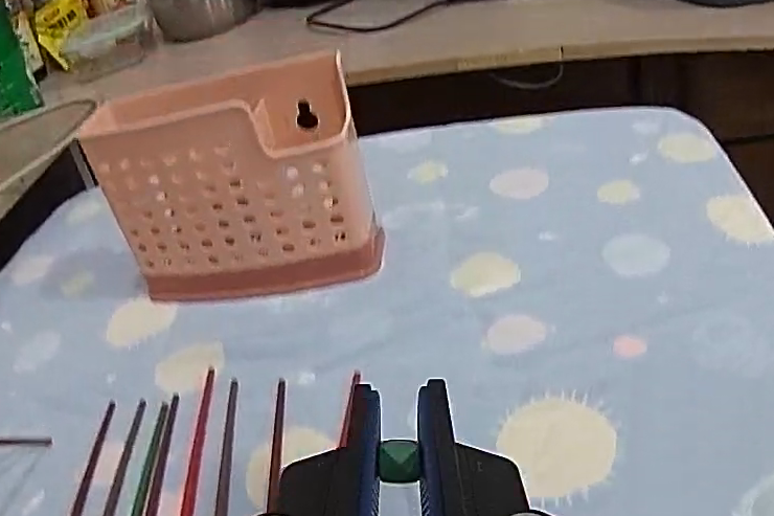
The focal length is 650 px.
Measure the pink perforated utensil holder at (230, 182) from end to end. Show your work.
Physical size ≈ 15.9 cm
Edges: (205, 79), (256, 295)
Apparent size = sqrt((256 - 205)^2 + (295 - 79)^2) = 222 px
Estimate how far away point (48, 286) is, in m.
0.524
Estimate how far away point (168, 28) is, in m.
0.948
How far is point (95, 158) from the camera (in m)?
0.409
